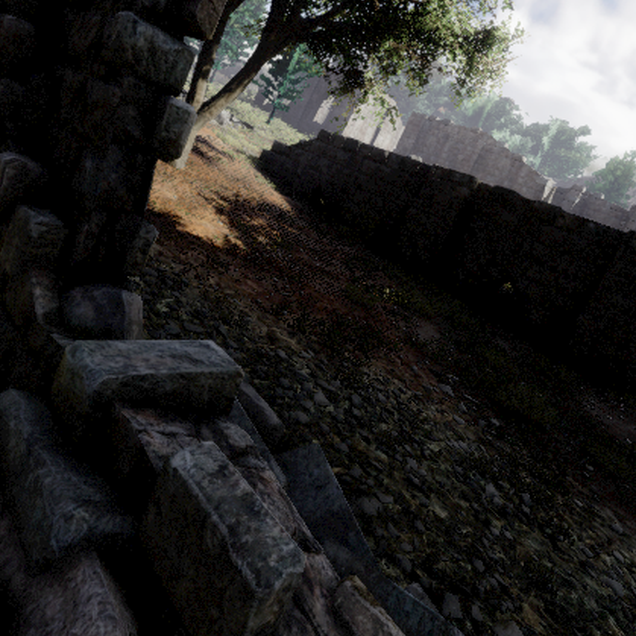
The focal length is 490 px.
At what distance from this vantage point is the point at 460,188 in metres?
12.9

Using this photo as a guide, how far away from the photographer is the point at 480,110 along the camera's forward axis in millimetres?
69623

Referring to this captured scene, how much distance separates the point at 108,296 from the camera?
9.27ft

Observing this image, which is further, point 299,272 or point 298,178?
point 298,178

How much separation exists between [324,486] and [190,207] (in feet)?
21.0

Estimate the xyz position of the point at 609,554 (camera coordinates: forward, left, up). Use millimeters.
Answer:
(5530, -2931, -2346)

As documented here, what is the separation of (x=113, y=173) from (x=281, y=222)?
9.04 m

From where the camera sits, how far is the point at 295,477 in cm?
397

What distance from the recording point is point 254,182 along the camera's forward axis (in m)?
13.4

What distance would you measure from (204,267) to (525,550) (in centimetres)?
496

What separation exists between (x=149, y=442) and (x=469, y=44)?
40.8 ft

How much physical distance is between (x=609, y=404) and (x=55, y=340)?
32.8 feet

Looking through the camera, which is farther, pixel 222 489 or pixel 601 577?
pixel 601 577

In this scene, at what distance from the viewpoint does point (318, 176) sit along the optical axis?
16122 millimetres

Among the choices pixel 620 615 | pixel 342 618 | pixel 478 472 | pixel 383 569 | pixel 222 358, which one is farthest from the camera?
pixel 478 472

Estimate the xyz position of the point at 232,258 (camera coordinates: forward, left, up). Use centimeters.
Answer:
(780, 141, 99)

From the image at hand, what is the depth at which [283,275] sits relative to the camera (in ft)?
27.8

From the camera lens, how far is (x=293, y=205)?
14.2m

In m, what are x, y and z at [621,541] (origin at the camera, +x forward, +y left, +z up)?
(5.87, -3.25, -2.35)

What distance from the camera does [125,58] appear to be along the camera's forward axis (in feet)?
8.98

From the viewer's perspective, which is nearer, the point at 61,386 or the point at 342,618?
the point at 342,618

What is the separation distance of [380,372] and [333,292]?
248cm

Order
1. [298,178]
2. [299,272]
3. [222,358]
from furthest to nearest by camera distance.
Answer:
[298,178], [299,272], [222,358]
